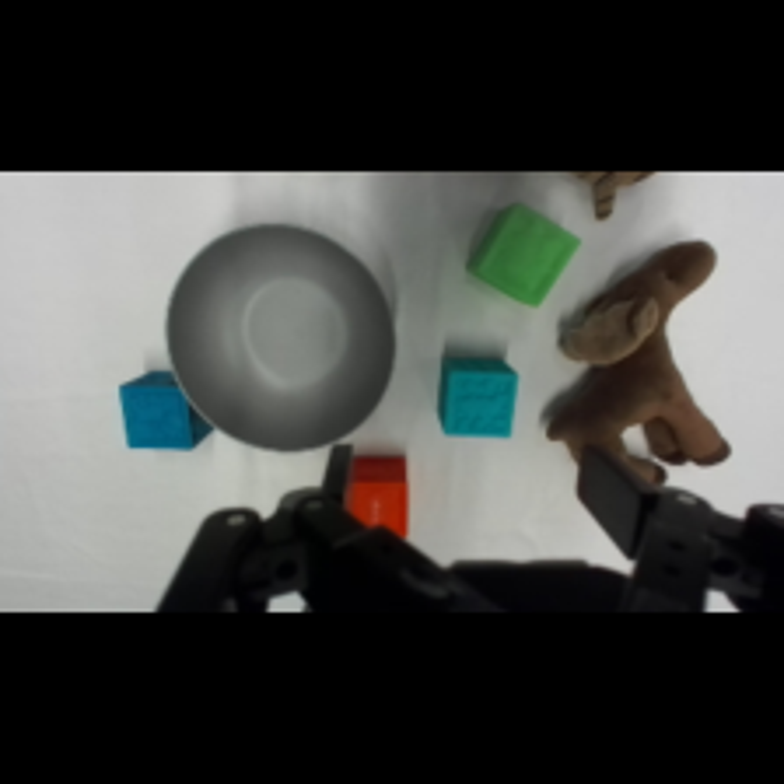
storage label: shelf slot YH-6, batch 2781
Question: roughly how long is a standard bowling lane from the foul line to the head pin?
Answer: 60 feet, about 18 metres

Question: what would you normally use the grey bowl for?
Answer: holding or mixing food

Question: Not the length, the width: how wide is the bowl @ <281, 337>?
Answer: 17.4 centimeters

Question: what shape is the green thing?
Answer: a cube

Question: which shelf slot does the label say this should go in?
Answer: it should go in shelf slot YH-6.

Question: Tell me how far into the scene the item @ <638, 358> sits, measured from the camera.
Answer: 33.8 centimeters

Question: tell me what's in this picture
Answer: a black gripper is over a white surface with a grey bowl, some colourful blocks and a brown stuffed animal, plus a bit of another toy at the top edge.

